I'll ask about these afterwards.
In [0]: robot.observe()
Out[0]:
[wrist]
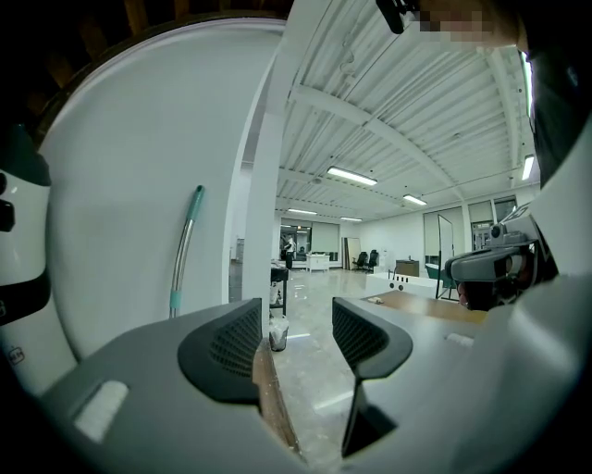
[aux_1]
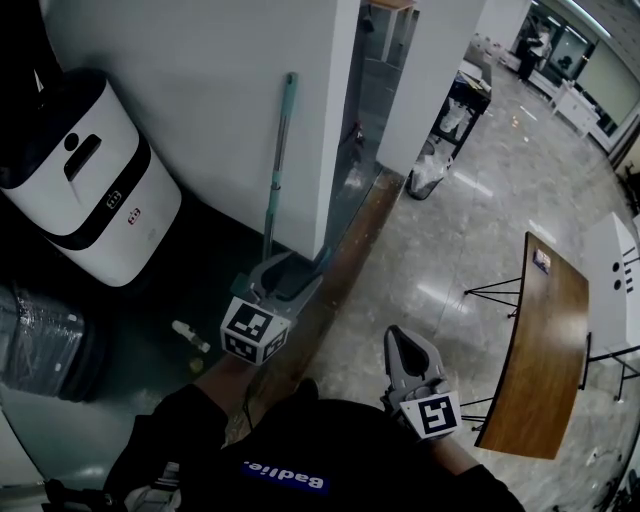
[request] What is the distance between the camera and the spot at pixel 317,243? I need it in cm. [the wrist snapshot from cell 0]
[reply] By my estimate, the spot at pixel 317,243 is 510cm from the camera.
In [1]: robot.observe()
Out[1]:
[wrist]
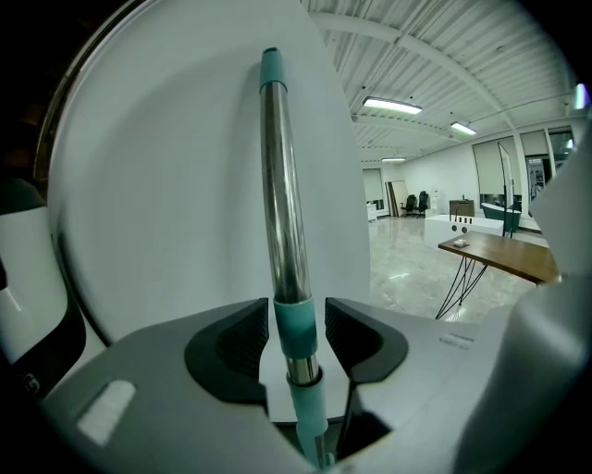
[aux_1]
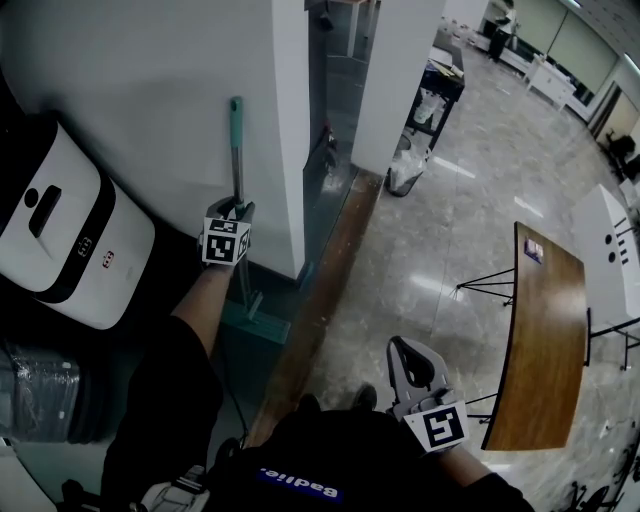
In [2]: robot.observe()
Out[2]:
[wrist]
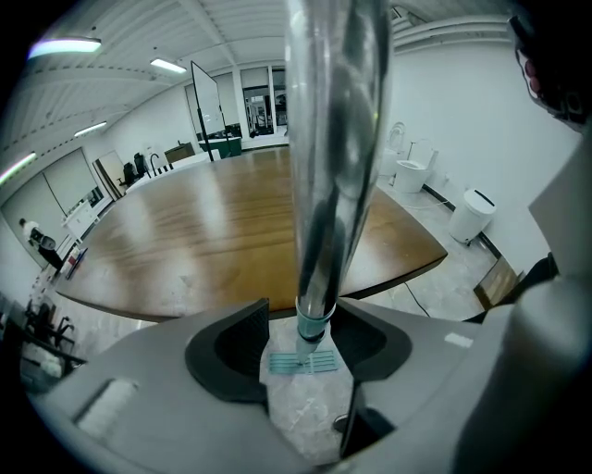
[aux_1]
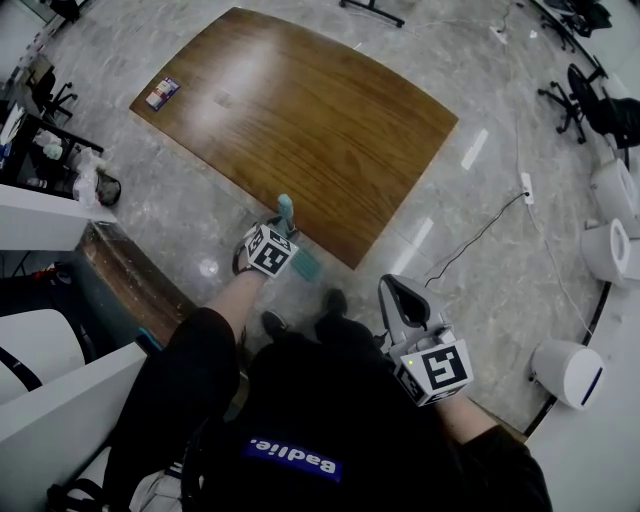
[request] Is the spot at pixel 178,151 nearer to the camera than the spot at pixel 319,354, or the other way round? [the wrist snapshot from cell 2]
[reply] Of the spot at pixel 319,354 and the spot at pixel 178,151, nearest the camera position is the spot at pixel 319,354.
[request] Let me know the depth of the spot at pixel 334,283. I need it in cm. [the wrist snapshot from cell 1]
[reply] The distance between the camera and the spot at pixel 334,283 comes out to 12cm.
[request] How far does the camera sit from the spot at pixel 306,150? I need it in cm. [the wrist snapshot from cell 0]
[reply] The spot at pixel 306,150 has a depth from the camera of 232cm.
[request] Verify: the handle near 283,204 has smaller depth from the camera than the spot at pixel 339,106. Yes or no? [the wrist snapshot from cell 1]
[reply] yes
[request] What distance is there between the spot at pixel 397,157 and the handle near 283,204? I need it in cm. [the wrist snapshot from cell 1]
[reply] The spot at pixel 397,157 and the handle near 283,204 sit about 544cm from each other.
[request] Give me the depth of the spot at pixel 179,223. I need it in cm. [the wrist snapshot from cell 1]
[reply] From the lens, the spot at pixel 179,223 is about 10cm away.
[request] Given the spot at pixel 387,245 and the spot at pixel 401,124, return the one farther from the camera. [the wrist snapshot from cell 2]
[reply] In terms of distance to the camera, between the spot at pixel 387,245 and the spot at pixel 401,124 the larger belongs to the spot at pixel 401,124.
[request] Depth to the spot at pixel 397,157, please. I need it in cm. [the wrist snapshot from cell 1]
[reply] The camera is separated from the spot at pixel 397,157 by 372cm.
